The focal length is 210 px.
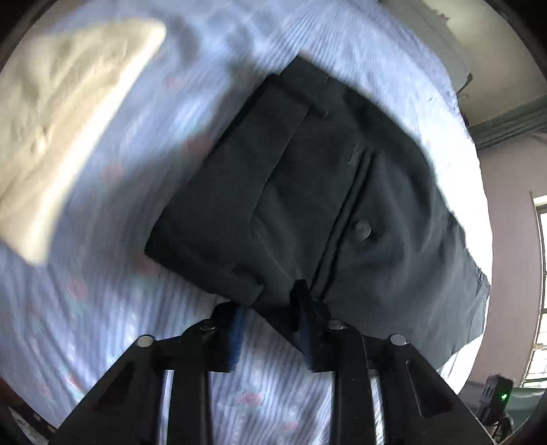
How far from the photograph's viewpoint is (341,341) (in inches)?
2.61

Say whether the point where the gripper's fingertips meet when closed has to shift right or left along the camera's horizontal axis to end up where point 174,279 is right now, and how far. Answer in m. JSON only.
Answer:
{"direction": "left", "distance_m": 0.055}

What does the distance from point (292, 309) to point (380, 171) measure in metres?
0.14

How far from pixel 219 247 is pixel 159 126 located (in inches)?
3.38

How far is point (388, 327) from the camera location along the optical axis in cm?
17.7

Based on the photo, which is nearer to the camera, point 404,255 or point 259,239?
point 259,239

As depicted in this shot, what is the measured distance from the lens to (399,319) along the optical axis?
0.605 feet

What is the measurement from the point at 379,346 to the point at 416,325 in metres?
0.21

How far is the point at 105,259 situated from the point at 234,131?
0.360 feet

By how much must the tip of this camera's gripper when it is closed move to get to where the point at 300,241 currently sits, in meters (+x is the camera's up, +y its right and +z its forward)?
(0.028, 0.019, 0.005)

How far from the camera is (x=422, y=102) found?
13.39 inches

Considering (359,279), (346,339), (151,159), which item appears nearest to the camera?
(346,339)

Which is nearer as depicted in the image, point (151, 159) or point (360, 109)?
point (151, 159)

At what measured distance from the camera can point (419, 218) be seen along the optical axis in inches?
7.36

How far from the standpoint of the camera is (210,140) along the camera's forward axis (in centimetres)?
13.0

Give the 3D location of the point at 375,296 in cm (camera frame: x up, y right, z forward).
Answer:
(-5.6, 8.9, 15.9)

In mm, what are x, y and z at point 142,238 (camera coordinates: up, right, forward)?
(-4, -75, 105)

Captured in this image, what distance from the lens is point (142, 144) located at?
100 millimetres

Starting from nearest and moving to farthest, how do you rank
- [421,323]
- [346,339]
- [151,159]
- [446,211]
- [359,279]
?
1. [346,339]
2. [151,159]
3. [359,279]
4. [421,323]
5. [446,211]

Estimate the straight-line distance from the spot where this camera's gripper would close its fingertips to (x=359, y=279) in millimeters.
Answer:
72

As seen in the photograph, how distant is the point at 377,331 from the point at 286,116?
206 mm

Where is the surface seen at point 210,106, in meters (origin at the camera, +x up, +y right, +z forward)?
(0.091, -0.045, 0.130)

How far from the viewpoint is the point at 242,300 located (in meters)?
0.10

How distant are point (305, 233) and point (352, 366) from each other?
0.305 ft

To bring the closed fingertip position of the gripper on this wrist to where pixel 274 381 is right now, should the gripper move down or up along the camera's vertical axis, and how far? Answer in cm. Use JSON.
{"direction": "down", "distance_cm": 7.2}

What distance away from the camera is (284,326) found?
0.11m
